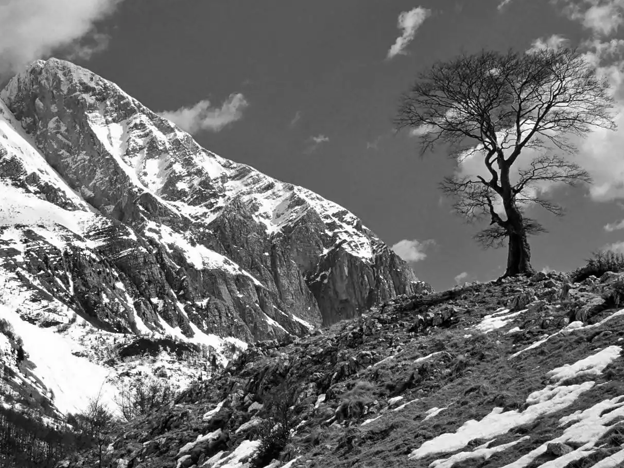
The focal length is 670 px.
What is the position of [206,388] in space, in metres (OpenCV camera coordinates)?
(-5.55, 8.13, 34.53)

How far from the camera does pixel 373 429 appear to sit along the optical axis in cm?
1825

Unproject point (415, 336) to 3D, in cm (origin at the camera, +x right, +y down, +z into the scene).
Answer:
(406, 406, 2653)

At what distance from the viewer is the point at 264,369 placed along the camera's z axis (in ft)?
96.3

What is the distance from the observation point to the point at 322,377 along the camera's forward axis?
25.5 metres

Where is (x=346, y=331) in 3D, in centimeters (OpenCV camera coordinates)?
(159, 453, 3106)

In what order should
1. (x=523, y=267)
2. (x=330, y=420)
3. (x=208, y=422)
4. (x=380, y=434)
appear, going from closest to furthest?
(x=380, y=434) < (x=330, y=420) < (x=208, y=422) < (x=523, y=267)

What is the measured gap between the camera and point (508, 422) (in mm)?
15154

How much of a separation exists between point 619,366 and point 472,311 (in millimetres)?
11399

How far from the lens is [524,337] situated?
2139 cm

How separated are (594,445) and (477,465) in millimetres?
2376

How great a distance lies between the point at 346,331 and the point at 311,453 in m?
12.3

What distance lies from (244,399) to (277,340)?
406 inches

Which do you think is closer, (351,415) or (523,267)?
(351,415)

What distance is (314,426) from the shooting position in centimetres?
2118

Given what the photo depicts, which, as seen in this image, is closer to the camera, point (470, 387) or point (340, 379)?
point (470, 387)

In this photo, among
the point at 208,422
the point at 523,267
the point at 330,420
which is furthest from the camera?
the point at 523,267

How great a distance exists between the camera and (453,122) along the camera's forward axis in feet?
105

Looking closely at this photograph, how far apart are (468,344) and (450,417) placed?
20.5 ft

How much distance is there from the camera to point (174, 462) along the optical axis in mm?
25508

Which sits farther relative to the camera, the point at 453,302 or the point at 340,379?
the point at 453,302

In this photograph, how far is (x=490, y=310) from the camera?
27012 millimetres

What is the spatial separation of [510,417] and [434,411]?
2.91 meters
